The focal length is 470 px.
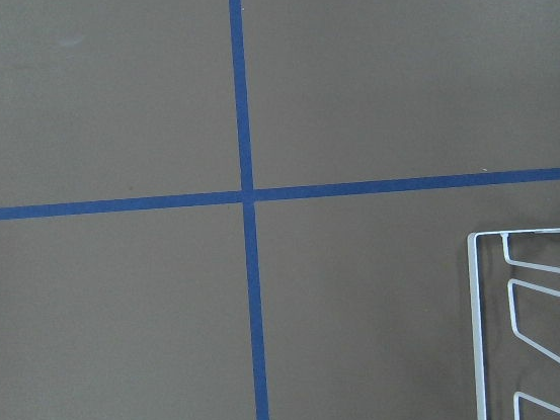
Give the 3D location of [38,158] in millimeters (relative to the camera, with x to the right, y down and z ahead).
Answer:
(-208, -45, 402)

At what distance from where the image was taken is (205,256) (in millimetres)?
397

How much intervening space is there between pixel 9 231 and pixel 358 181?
11.87 inches

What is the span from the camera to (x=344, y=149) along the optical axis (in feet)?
1.307

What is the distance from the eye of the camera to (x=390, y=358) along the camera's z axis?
1.284ft

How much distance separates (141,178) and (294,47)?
173 millimetres

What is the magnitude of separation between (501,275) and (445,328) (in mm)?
64

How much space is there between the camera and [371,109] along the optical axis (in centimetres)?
39.9

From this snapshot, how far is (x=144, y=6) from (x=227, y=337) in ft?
0.965

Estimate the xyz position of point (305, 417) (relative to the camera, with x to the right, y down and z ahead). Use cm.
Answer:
(2.1, 17.1, 39.1)

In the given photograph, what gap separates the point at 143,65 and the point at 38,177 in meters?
0.132

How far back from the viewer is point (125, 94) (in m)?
0.403

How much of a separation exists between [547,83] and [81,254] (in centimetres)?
42.2

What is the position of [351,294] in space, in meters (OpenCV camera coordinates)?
(0.060, 0.070, 0.394)

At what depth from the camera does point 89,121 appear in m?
0.402

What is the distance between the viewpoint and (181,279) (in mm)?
397

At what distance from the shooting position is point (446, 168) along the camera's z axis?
39.6 centimetres

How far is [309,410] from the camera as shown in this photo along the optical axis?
0.391 meters
